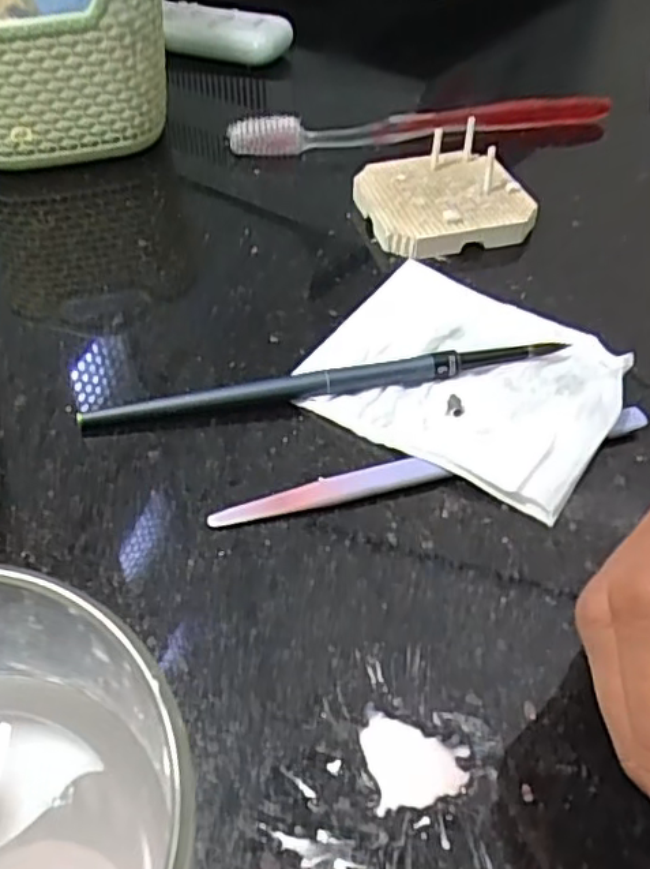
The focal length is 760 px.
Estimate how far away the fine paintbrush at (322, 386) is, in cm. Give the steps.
Edge pixels: (77, 423), (568, 346)
Physical size across the line of sight ≈ 16.9 cm
Size in the image = sqrt((568 - 77)^2 + (423 - 346)^2) = 497 px
Depth = focal length * physical size / size in the image = 760 * 16.9 / 497 = 25.8 cm
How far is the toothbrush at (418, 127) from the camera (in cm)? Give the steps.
Edge pixels: (225, 140), (610, 109)
Physical size across the line of sight ≈ 19.1 cm
Size in the image = sqrt((610 - 225)^2 + (140 - 109)^2) = 386 px
Depth = focal length * physical size / size in the image = 760 * 19.1 / 386 = 37.6 cm
